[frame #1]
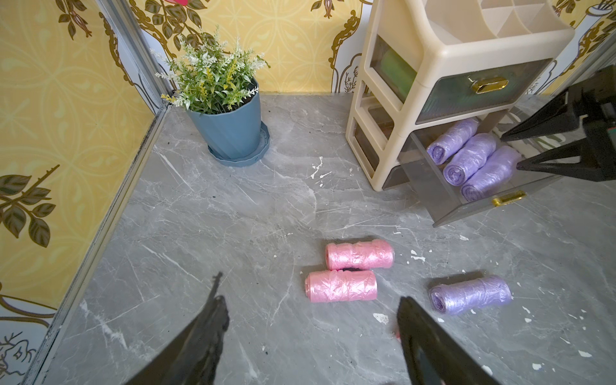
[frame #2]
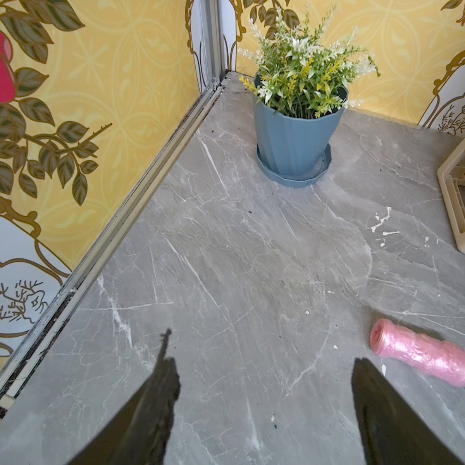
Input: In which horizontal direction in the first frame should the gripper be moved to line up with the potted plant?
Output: left
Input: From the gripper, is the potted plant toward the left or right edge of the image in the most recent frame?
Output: right
